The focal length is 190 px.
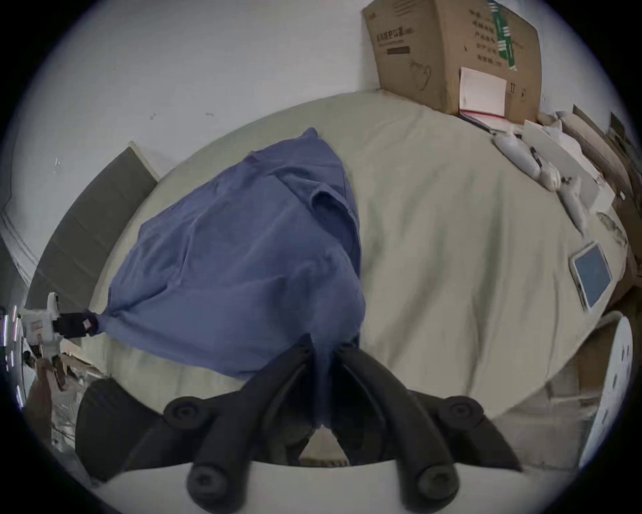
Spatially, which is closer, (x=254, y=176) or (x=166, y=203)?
(x=254, y=176)

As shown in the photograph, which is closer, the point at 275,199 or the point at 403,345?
the point at 403,345

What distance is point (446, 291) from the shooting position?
13.6cm

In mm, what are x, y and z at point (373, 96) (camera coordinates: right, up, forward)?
(222, 673, 587)

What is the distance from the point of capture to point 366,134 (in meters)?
0.34

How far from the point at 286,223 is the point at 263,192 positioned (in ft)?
0.30

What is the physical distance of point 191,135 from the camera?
803 mm

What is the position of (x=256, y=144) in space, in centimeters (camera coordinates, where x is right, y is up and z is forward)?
(-18.8, 33.1, 47.5)

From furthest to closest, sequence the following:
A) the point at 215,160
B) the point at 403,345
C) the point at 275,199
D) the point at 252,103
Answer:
the point at 252,103 → the point at 215,160 → the point at 275,199 → the point at 403,345

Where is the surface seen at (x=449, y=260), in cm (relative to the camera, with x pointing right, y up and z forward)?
(11.9, -0.3, 15.0)

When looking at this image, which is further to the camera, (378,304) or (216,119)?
(216,119)

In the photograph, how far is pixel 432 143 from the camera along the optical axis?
0.894 ft

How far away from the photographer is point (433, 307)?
5.23 inches

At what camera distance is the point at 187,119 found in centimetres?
72.0

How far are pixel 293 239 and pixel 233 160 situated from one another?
41.7cm

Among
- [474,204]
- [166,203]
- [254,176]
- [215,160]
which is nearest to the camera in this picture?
[474,204]

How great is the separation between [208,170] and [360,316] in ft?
2.01

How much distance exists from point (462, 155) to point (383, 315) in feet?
1.02

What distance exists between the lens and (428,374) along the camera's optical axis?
107 millimetres

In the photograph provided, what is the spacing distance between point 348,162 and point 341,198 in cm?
11.1

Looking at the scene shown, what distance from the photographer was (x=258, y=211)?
0.25 metres

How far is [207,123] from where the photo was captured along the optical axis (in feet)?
2.55

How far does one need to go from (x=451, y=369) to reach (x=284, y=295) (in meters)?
0.15
